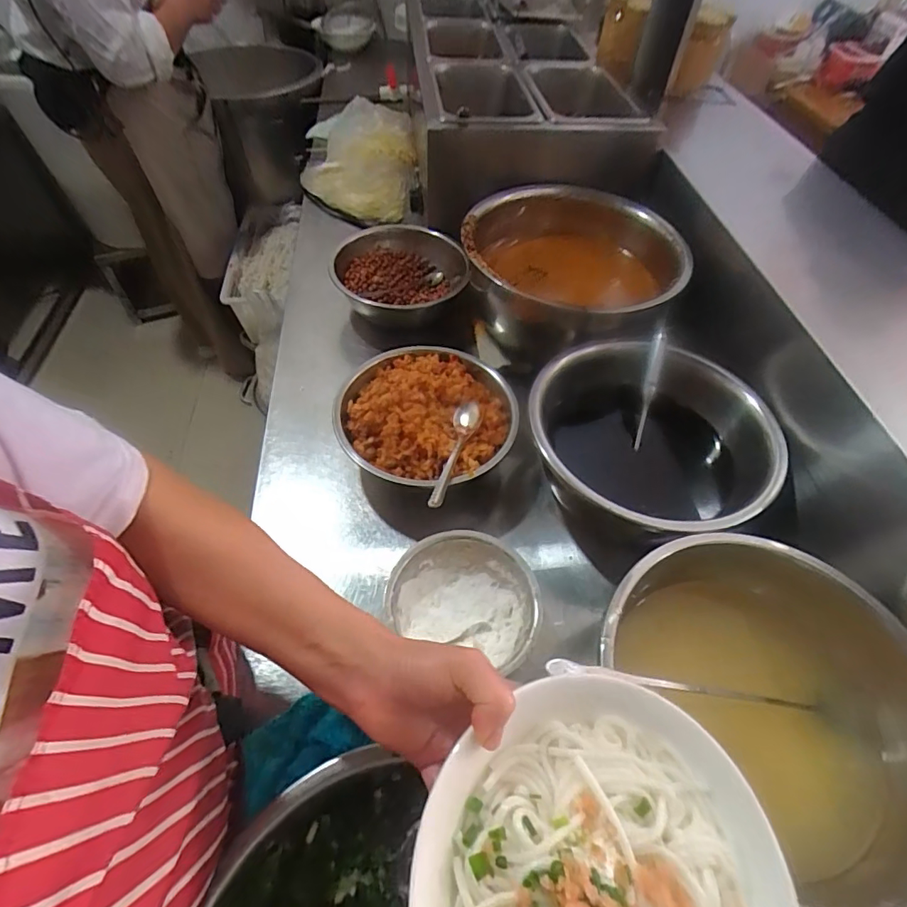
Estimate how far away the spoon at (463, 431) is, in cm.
55.1
